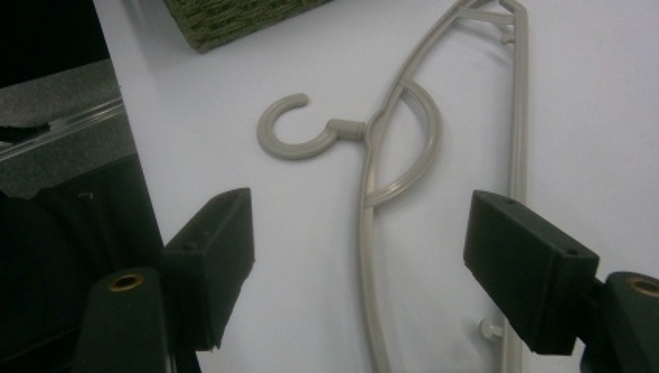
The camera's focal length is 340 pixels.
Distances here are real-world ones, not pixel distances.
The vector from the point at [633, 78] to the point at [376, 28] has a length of 8.3 inches.
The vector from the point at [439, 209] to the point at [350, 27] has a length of 8.1 inches.
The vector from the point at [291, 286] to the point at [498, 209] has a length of 5.5 inches.
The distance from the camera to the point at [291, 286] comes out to 7.8 inches.
